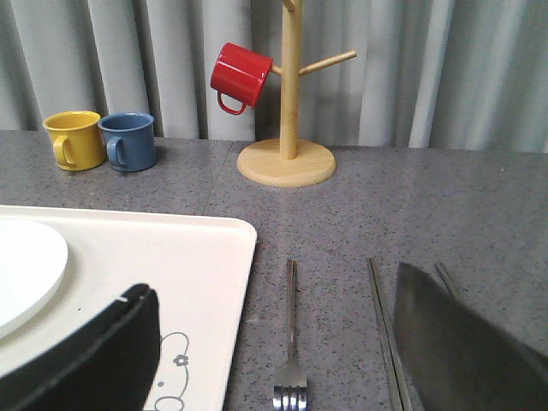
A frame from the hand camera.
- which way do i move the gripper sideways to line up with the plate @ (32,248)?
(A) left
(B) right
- (A)
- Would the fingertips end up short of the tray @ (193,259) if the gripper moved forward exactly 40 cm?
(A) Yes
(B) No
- (B)
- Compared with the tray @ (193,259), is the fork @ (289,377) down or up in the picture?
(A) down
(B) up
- (A)
